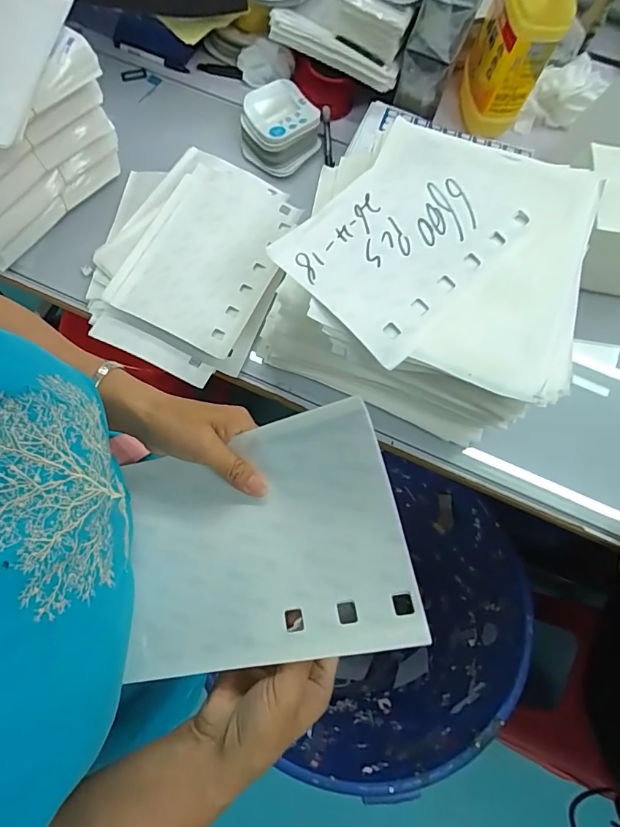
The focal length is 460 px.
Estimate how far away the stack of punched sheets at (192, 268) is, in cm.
63.1
